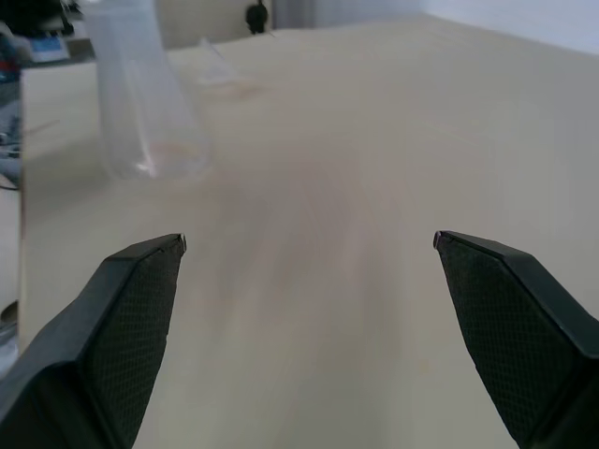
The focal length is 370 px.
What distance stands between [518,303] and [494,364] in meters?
0.015

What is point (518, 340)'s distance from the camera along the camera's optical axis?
0.221ft

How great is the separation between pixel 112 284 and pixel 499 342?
0.075 metres

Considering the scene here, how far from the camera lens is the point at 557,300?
0.207 feet

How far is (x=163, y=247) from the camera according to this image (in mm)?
86

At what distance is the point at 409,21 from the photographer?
31.76 inches

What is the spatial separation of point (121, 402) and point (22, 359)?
1.7 cm

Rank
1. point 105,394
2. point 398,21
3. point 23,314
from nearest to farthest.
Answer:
1. point 105,394
2. point 23,314
3. point 398,21

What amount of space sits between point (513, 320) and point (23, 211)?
32.8cm

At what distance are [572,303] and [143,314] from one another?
7.8 centimetres

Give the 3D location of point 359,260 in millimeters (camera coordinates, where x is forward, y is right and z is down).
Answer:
(230, 41, 23)

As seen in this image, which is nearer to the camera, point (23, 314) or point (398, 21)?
point (23, 314)

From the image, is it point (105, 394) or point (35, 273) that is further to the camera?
point (35, 273)

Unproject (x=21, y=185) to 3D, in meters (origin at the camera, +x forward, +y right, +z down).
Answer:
(0.318, -0.239, -0.033)

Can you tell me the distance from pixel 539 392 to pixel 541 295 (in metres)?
0.016

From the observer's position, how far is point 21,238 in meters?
0.267

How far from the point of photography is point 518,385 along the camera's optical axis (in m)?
0.067

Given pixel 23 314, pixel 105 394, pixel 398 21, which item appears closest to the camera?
pixel 105 394

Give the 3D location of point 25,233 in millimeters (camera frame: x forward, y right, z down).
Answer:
(263, -194, 7)

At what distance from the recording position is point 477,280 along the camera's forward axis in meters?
0.081

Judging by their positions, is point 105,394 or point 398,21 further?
point 398,21

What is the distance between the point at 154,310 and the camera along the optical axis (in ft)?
0.257

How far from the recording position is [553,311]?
0.201 feet
